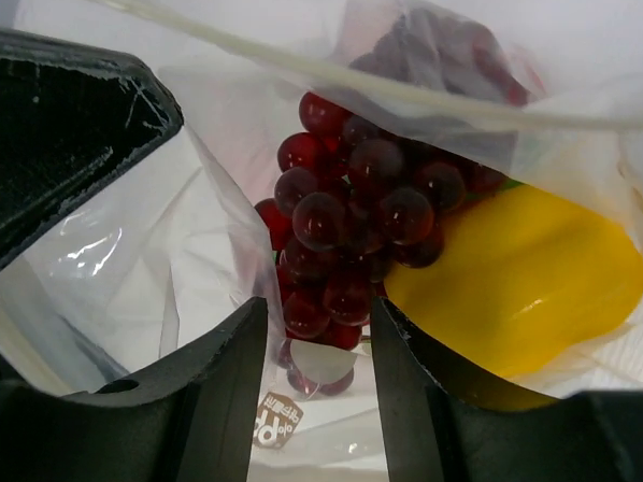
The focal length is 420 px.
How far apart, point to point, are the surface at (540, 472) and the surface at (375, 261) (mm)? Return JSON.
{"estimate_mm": 117}
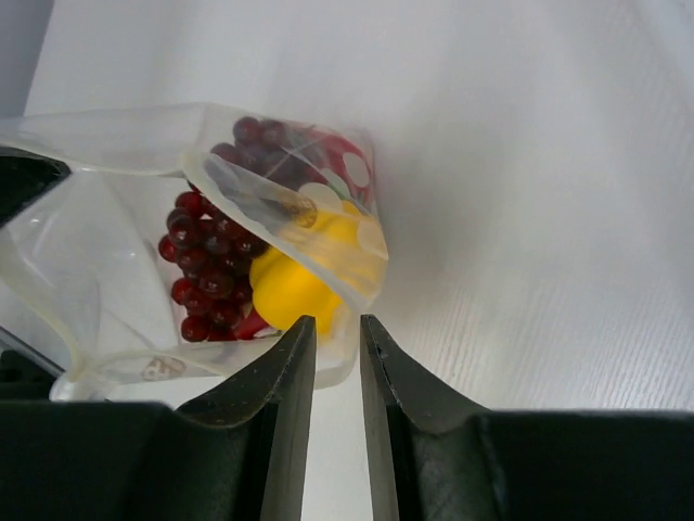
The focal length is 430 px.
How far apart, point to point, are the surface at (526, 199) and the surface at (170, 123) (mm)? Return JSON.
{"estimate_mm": 390}
